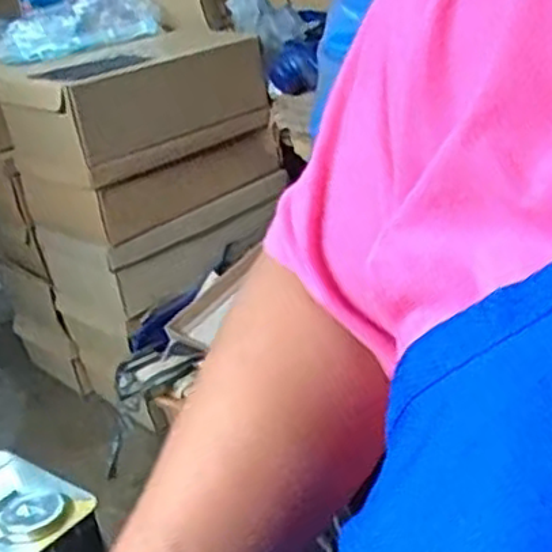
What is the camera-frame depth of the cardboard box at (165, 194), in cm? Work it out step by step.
Edge pixels: (29, 214), (279, 169)
Actual span across the line of sight ≈ 35.4 cm
Span in pixels = √((279 − 29)² + (214 − 169)²) = 254 px
Focal length ≈ 830 px
Distance from the camera = focal length × actual span ÷ span in pixels = 830 × 35.4 ÷ 254 = 115.7 cm
